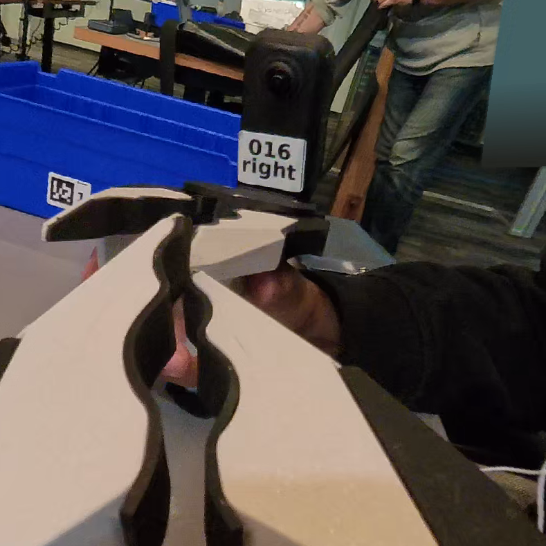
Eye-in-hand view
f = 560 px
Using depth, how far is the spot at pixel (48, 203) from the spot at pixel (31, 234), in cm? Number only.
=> 4
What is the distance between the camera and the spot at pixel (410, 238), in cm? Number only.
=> 337
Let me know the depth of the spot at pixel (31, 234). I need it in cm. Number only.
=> 46
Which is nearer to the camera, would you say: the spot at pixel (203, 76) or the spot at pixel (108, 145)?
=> spot at pixel (108, 145)
